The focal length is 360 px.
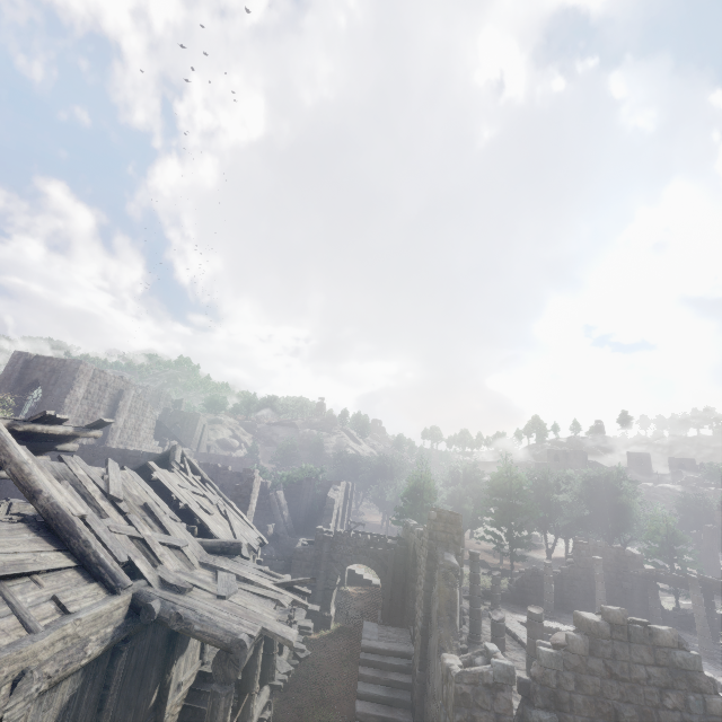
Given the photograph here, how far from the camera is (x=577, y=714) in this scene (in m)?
8.51

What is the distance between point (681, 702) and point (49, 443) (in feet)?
60.6

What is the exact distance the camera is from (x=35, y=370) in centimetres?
2767

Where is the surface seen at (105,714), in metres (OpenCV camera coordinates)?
(-4.61, 6.39, 6.52)

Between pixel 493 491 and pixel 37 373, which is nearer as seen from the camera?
pixel 37 373

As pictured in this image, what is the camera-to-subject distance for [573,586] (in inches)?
1040

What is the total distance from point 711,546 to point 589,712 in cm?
4553

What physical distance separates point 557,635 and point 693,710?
10.2 feet

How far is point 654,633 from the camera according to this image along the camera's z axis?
9000 millimetres

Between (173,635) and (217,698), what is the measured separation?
2981mm

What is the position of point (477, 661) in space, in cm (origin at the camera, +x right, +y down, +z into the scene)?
(297, 764, 917)

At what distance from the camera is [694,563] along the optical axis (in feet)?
98.2

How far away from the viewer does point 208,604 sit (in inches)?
303

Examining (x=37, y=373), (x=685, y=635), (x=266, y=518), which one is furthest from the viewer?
(x=266, y=518)

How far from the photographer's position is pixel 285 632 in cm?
774

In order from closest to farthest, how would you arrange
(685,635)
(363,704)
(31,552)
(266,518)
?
1. (31,552)
2. (363,704)
3. (685,635)
4. (266,518)

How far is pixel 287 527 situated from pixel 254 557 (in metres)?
21.6

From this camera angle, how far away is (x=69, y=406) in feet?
87.7

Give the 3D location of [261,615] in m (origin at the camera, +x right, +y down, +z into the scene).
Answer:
(-2.22, 5.67, 8.04)

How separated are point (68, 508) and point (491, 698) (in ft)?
33.6

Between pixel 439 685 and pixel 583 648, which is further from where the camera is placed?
pixel 439 685

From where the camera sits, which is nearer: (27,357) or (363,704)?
(363,704)

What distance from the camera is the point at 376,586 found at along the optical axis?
29297 millimetres
